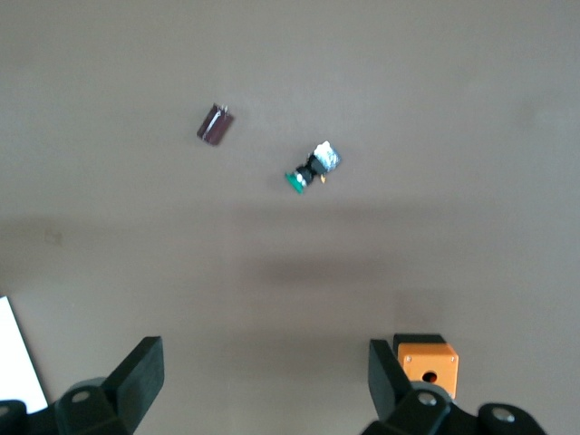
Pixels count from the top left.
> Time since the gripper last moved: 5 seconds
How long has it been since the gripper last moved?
It has been 5 seconds since the gripper last moved.
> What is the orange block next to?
The right gripper finger
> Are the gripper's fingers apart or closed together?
Apart
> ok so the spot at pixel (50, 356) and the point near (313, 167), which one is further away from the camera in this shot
The spot at pixel (50, 356), by depth.
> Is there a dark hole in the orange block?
Yes, the orange block has a dark hole in it.
